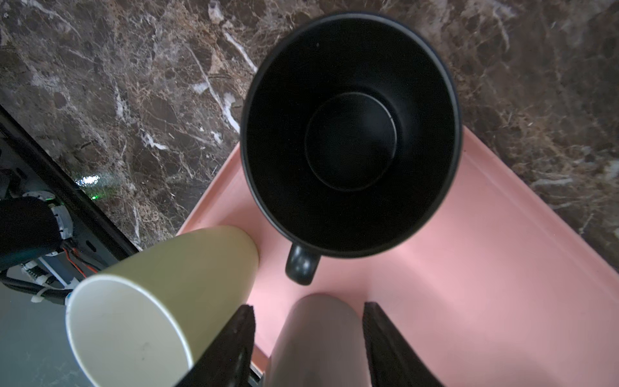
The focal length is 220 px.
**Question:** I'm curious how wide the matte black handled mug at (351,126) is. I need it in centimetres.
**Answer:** 7.8

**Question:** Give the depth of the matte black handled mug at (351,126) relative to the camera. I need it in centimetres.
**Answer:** 16.3

